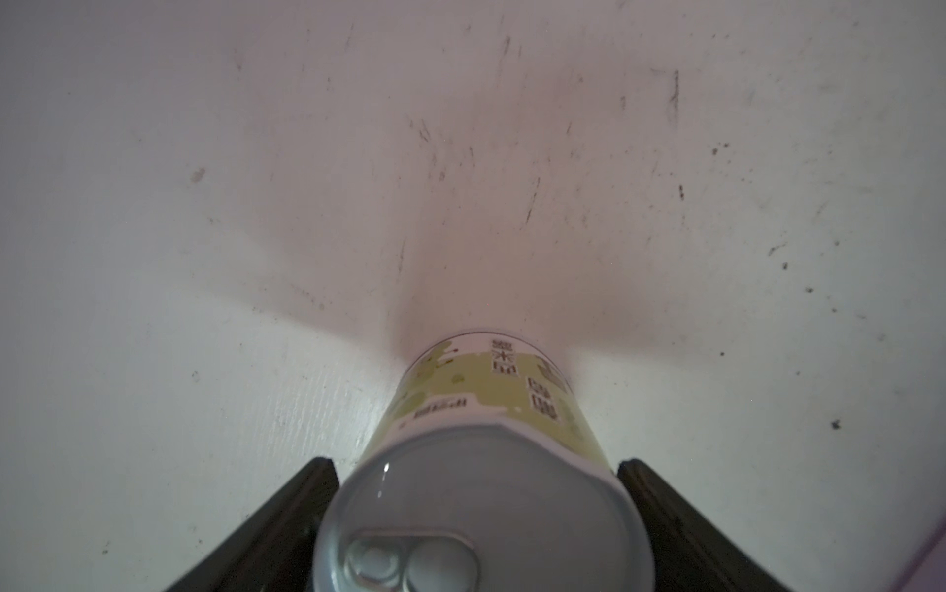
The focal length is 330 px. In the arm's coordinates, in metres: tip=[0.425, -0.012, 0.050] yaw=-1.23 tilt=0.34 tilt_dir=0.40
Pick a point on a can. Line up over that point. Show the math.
Can: pixel (491, 399)
Where the gripper would land: (474, 478)
Error right in the image ≈ 0.004 m
Error up in the image ≈ 0.028 m
Image right, in the arm's axes = (cos(yaw), sin(yaw)) = (cos(-1.23), sin(-1.23)) = (0.334, -0.942)
Image up, in the arm's axes = (-sin(yaw), cos(yaw)) = (0.942, 0.334)
Move = error right · image right + error up · image up = 0.004 · (0.334, -0.942) + 0.028 · (0.942, 0.334) = (0.028, 0.006) m
New position = tip + move = (0.425, -0.012) + (0.028, 0.006) = (0.453, -0.006) m
Distance to move = √(0.028² + 0.006²) = 0.029 m
Lined up already (within 0.02 m)? 0.029 ≥ 0.02, so no
